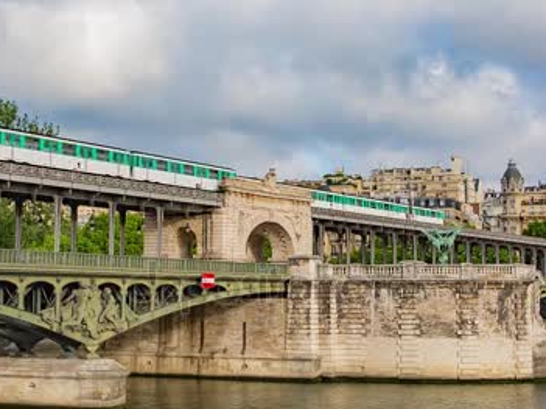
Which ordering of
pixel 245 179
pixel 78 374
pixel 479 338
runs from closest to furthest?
1. pixel 78 374
2. pixel 479 338
3. pixel 245 179

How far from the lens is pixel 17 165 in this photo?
4969cm

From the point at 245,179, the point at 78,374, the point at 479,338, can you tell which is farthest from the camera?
the point at 245,179

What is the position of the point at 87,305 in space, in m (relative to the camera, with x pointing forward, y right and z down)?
(49.23, -8.87, 4.85)

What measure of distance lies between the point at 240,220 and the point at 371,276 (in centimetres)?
1258

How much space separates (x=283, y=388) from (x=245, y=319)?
649 cm

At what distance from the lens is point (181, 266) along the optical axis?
185 feet

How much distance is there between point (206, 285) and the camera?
188ft

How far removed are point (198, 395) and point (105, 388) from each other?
26.9 feet

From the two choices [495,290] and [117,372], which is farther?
[495,290]

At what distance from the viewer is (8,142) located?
5324cm

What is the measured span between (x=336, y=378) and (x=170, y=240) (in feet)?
56.7

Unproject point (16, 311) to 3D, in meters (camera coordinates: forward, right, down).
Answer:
(44.46, -11.11, 4.64)

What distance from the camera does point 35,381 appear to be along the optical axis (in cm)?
4732

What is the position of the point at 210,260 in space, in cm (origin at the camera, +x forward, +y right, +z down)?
(6268, -380, 342)

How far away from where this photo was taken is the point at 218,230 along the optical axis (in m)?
69.1

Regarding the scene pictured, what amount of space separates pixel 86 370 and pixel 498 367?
2427cm

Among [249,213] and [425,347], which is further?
[249,213]

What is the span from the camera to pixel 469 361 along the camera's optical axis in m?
58.9

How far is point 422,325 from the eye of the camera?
6008cm

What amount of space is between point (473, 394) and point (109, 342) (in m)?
23.6

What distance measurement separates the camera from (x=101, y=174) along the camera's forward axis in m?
57.9

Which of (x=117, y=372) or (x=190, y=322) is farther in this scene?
(x=190, y=322)
